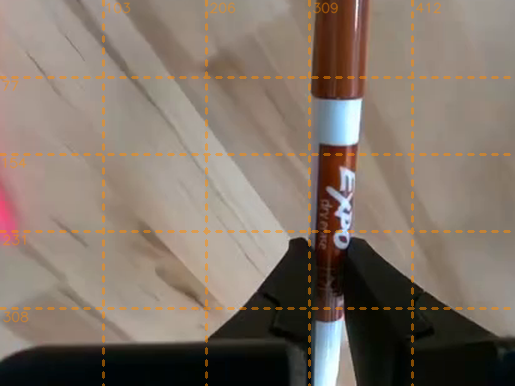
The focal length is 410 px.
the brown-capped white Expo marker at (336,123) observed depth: 3 inches
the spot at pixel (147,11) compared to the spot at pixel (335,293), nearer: the spot at pixel (335,293)
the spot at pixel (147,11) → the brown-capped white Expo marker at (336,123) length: 3 inches
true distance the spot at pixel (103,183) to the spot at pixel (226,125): 2 inches
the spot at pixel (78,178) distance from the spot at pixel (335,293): 4 inches
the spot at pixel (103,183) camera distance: 6 inches
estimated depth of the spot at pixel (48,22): 5 inches
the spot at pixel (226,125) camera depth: 6 inches
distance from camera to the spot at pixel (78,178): 6 inches
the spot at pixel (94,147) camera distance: 6 inches
